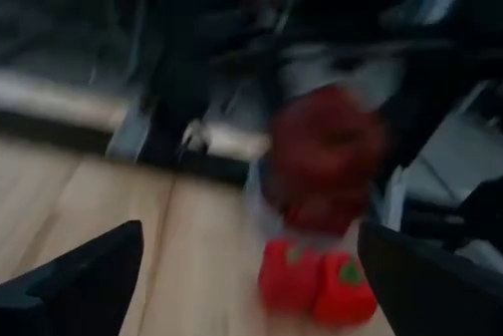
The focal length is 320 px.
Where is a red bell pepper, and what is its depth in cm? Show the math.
Position in the image: (346, 307)
Endpoints: (342, 325), (354, 258)
Span in the image = sqrt((354 - 342)^2 + (325 - 258)^2) = 68 px
Actual span: about 7.4 cm
Depth = focal length * actual span / span in the image = 320 * 7.4 / 68 = 34.8 cm
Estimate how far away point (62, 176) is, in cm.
45.0
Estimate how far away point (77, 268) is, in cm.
7.1
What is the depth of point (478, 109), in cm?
345.8
